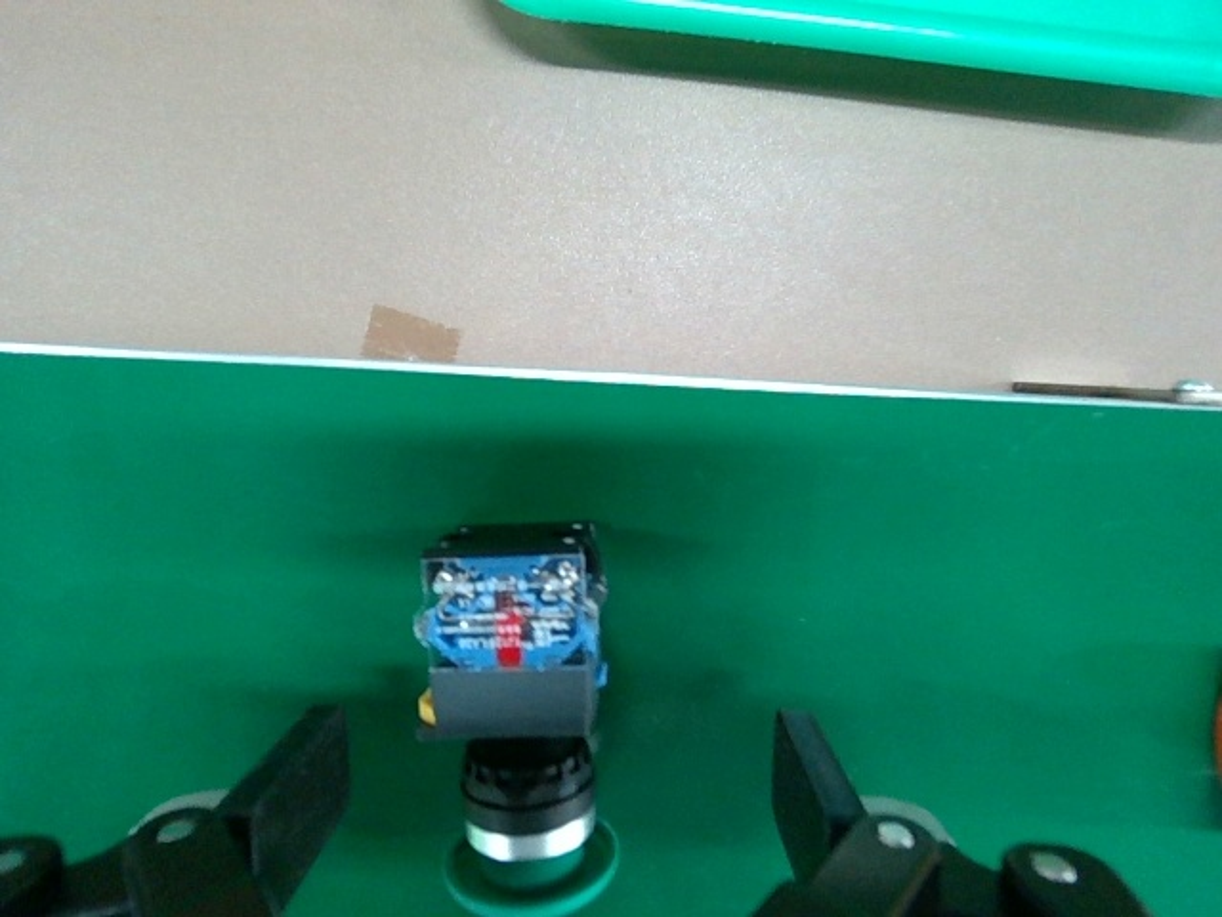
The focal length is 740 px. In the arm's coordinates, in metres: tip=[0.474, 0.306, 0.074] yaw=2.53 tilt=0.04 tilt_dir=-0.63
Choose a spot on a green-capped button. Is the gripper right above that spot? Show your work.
Green-capped button: pixel (508, 650)
Going straight down, the gripper lands at: (567, 730)
Gap right in the image ≈ -0.008 m
Gap up in the image ≈ 0.027 m
Image right, in the arm's axes = (cos(yaw), sin(yaw)) = (cos(2.53), sin(2.53)) = (-0.819, 0.574)
Image up, in the arm's axes = (-sin(yaw), cos(yaw)) = (-0.574, -0.819)
Move = gap right * image right + gap up * image up = -0.008 * (-0.819, 0.574) + 0.027 * (-0.574, -0.819) = (-0.009, -0.027) m
New position = tip + move = (0.474, 0.306) + (-0.009, -0.027) = (0.465, 0.279) m
Length of the move = sqrt((-0.009)^2 + (-0.027)^2) = 0.028 m
Lined up (within 0.02 m)? 0.028 >= 0.02, so no
